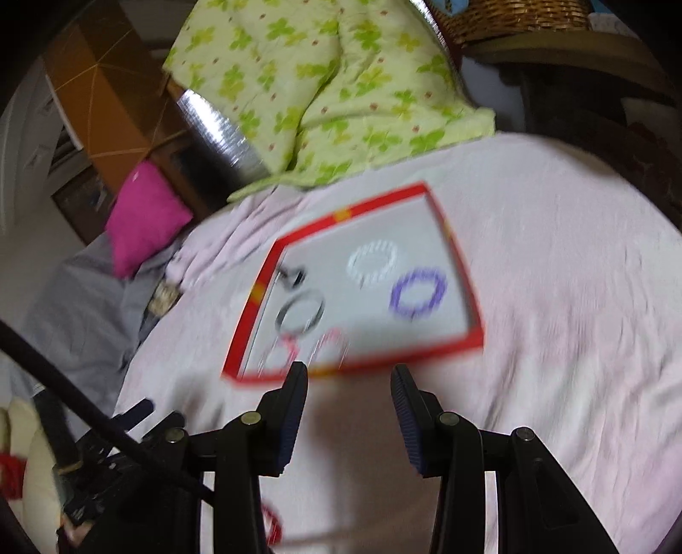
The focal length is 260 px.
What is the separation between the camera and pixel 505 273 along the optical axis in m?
0.222

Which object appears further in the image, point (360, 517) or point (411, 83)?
point (411, 83)

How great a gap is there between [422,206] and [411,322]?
0.635 feet

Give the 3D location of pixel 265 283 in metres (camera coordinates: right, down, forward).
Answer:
(-0.118, -0.025, 0.376)

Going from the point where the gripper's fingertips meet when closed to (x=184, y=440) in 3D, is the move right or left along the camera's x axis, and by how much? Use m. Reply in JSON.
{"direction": "left", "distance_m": 0.052}

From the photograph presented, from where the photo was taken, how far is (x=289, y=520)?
0.155 metres

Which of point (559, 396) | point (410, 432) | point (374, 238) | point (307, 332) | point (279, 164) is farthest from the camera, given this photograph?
point (279, 164)

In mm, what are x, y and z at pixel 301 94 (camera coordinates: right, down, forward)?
(-139, -641, 621)

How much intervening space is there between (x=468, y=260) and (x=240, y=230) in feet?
1.653

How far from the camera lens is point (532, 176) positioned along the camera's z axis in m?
0.292

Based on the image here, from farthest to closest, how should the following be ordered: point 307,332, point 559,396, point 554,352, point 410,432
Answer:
1. point 307,332
2. point 554,352
3. point 559,396
4. point 410,432

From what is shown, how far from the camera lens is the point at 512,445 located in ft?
0.204

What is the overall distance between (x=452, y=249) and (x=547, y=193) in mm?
188

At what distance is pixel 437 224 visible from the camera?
0.996 ft

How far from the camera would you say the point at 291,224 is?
0.553m

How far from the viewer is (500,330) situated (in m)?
0.191

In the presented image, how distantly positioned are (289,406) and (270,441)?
0.059 ft

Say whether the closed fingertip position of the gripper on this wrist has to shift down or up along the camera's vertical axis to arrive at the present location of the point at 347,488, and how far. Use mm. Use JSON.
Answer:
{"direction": "down", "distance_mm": 104}

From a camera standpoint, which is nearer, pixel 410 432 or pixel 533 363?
pixel 410 432

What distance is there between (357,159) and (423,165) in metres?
0.208

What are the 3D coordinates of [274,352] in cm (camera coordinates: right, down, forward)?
(-8.0, 5.8, 28.5)

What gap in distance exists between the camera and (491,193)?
1.013ft

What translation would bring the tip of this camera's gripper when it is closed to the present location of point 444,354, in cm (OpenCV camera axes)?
(7.4, 0.5, 5.8)

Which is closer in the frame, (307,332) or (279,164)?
(307,332)

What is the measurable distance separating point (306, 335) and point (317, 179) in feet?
1.672

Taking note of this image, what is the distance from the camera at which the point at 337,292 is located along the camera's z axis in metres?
0.301

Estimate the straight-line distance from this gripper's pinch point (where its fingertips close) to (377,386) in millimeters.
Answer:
90
